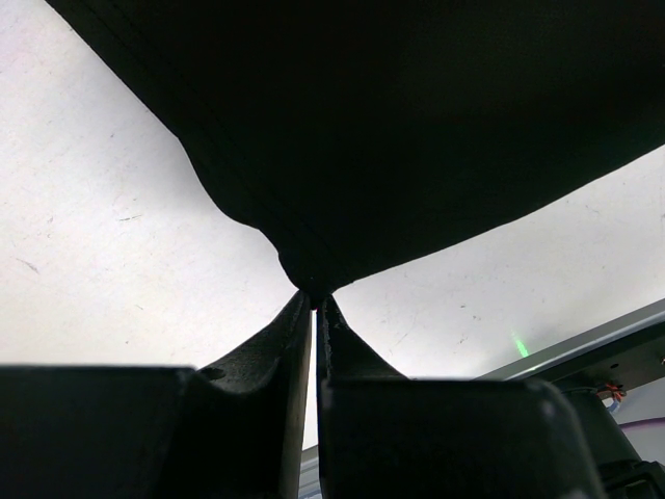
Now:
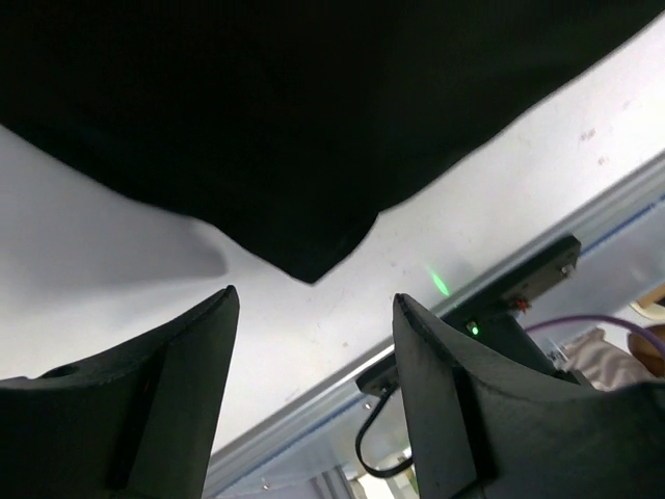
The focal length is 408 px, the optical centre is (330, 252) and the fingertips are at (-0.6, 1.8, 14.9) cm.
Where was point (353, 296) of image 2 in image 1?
[424, 329]
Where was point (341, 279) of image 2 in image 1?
[412, 308]
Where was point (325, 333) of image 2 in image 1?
[396, 360]
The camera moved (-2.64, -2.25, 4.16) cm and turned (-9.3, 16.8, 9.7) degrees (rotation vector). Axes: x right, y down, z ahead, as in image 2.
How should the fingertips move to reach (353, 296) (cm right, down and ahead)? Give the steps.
Match in image 1: (424, 329)
Lens distortion: small
Without the rotation = (424, 329) rotated by (9.3, -16.8, -9.7) degrees = (308, 254)
Disparity in x = 308 − 353 = -45 px
Pixels from centre = 308 − 330 = -22 px
Depth = (focal length × move right − pixels from centre × move ahead) / disparity = (408 × (-2.64) − (-22) × 4.16) / (-45) = (-1077.12 − (-91.52)) / (-45) = -985.6 / (-45) = 21.9 cm
Right of the camera = (x − centre x) × depth / focal length = (353 − 330) × 21.9 / 408 = 1.2 cm
Down from the camera = (y − centre y) × depth / focal length = (296 − 252) × 21.9 / 408 = 2.4 cm
From the fingertips = (right, down, depth) − fingertips = (1.2, 2.4, 21.9) − (-0.6, 1.8, 14.9) = (1.8, 0.6, 7.0) cm
Between the fingers? no
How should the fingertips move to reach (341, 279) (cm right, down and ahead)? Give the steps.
Match in image 1: (412, 308)
Lens distortion: small
Without the rotation = (412, 308) rotated by (9.3, -16.8, -9.7) degrees = (294, 237)
Disparity in x = 294 − 341 = -47 px
Pixels from centre = 294 − 330 = -36 px
Depth = (focal length × move right − pixels from centre × move ahead) / disparity = (408 × (-2.64) − (-36) × 4.16) / (-47) = (-1077.12 − (-149.76)) / (-47) = -927.36 / (-47) = 19.7 cm
Right of the camera = (x − centre x) × depth / focal length = (341 − 330) × 19.7 / 408 = 0.5 cm
Down from the camera = (y − centre y) × depth / focal length = (279 − 252) × 19.7 / 408 = 1.3 cm
From the fingertips = (right, down, depth) − fingertips = (0.5, 1.3, 19.7) − (-0.6, 1.8, 14.9) = (1.1, -0.5, 4.8) cm
Between the fingers? no
